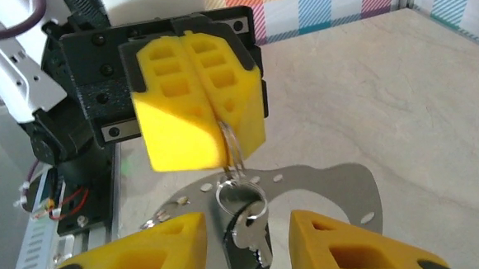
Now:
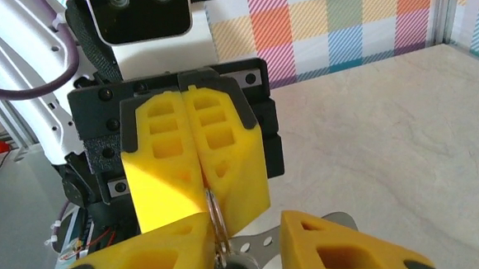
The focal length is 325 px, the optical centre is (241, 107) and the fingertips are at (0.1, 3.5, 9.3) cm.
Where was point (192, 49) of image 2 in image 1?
out of view
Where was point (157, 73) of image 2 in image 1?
[146, 19]
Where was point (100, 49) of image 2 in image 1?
out of view
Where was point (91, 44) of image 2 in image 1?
out of view
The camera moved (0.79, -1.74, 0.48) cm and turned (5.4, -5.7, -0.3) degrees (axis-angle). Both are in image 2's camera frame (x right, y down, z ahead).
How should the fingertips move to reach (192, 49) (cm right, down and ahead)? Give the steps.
In image 1: out of view, so can't triangulate
Depth ≈ 16.9 cm
Right of the camera = (x − centre x) × depth ÷ focal length = (192 − 241) × 16.9 ÷ 325 = -2.5 cm
Down from the camera = (y − centre y) × depth ÷ focal length = (49 − 107) × 16.9 ÷ 325 = -3.0 cm
From the fingertips = (right, down, depth) − fingertips = (-2.5, -3.0, 16.9) − (0.1, 3.5, 9.3) = (-2.6, -6.5, 7.6) cm
Between the fingers? no
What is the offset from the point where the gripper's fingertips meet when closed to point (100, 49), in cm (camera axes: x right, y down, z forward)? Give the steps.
In image 1: out of view, so can't triangulate
Depth ≈ 20.4 cm
Right of the camera = (x − centre x) × depth ÷ focal length = (100 − 241) × 20.4 ÷ 325 = -8.9 cm
Down from the camera = (y − centre y) × depth ÷ focal length = (49 − 107) × 20.4 ÷ 325 = -3.6 cm
From the fingertips = (right, down, depth) − fingertips = (-8.9, -3.6, 20.4) − (0.1, 3.5, 9.3) = (-9.0, -7.1, 11.1) cm
Between the fingers? no
